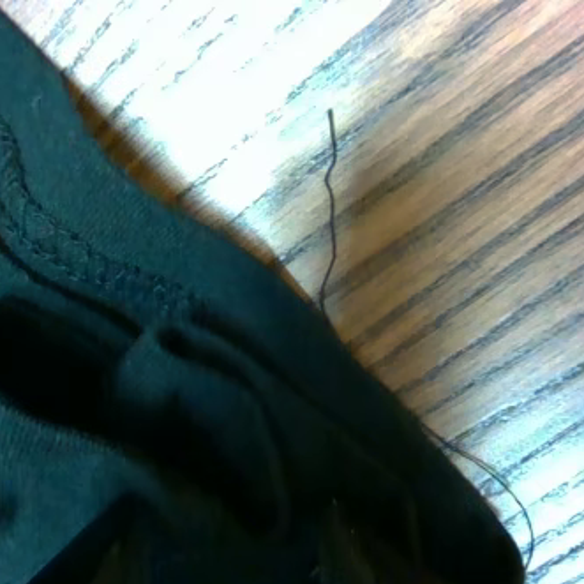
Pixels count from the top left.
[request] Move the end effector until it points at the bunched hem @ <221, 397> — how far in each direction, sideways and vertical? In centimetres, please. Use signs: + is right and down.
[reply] -0.2, -2.1
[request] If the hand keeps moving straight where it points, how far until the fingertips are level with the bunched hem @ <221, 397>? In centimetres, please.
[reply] 0.6
